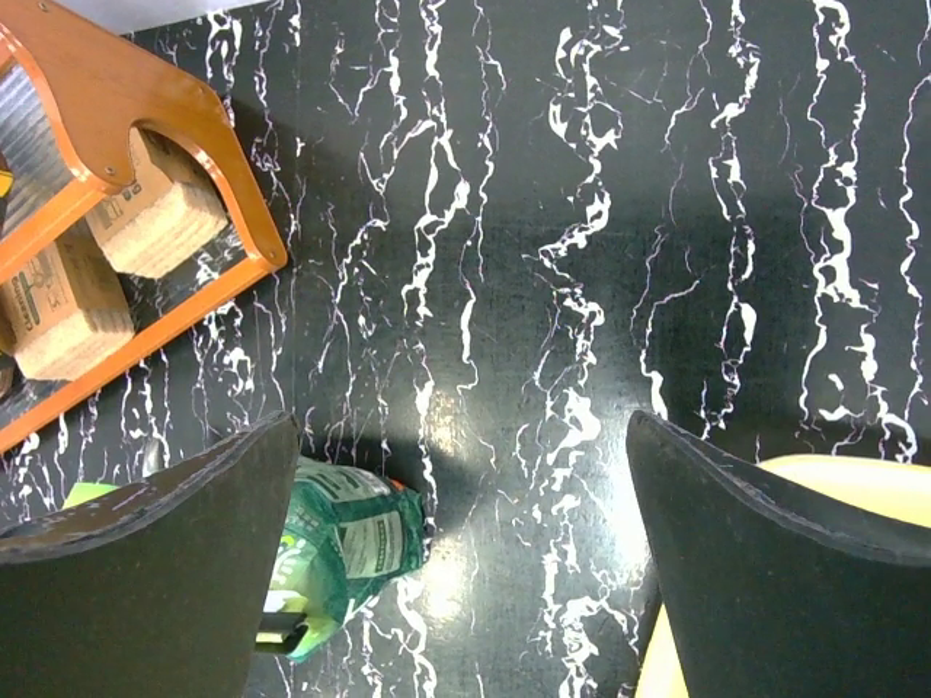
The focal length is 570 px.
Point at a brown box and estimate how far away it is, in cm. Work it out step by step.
Pixel: (150, 226)
Edges: (99, 243), (196, 164)
Span in pixels = sqrt((196 - 99)**2 + (243 - 164)**2) = 125 px
Real span ~ 10.7 cm
Depth = focal length * real span / span in pixels = 570 * 10.7 / 125 = 48.8 cm
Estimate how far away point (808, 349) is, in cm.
36.4
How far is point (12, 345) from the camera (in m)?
0.515
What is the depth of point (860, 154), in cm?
35.0
